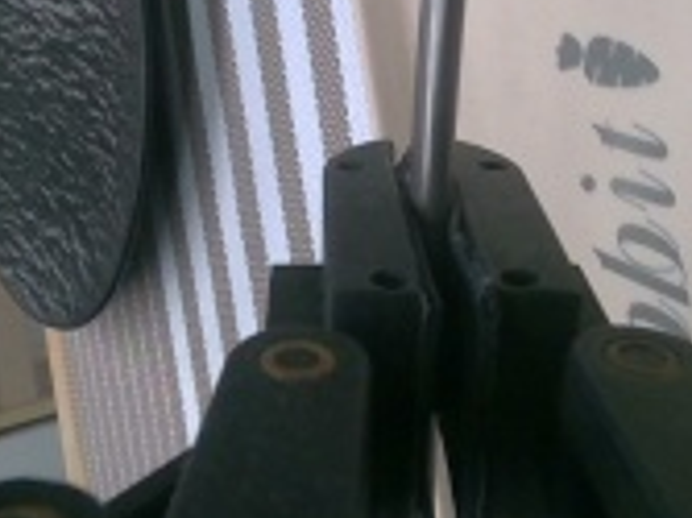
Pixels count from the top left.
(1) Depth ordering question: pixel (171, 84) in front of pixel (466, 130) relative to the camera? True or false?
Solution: false
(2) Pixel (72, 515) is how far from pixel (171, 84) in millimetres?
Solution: 230 mm
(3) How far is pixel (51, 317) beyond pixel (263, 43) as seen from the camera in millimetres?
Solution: 99 mm
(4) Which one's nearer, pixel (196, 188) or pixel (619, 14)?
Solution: pixel (619, 14)
